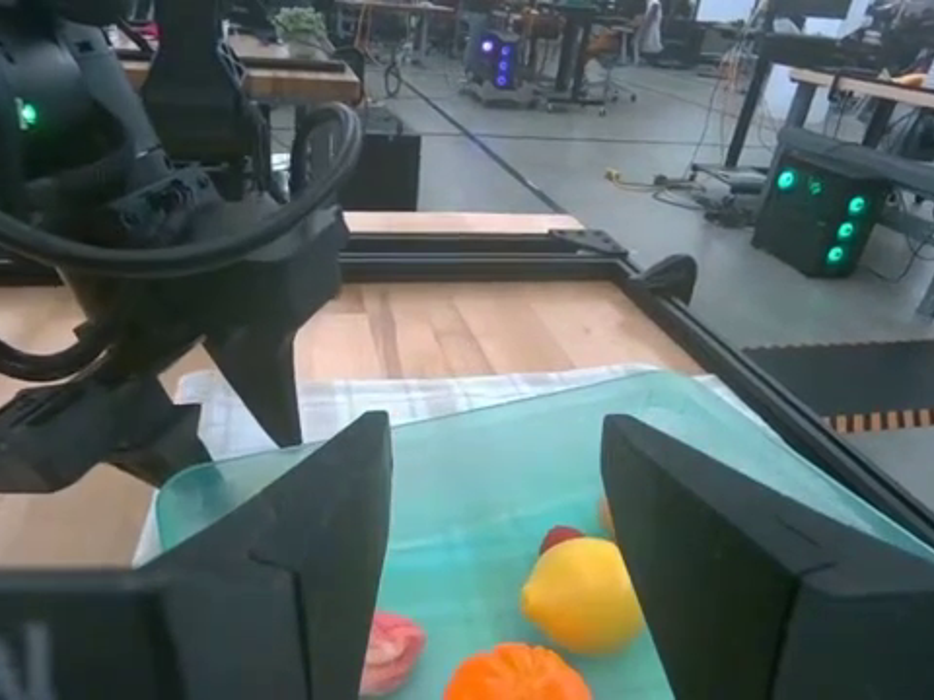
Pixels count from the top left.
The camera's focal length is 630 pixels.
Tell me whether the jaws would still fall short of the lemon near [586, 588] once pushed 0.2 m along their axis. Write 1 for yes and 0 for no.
0
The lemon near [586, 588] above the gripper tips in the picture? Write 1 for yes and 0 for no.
0
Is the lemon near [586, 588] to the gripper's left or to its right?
right
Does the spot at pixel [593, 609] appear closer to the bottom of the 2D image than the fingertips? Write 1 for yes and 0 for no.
1
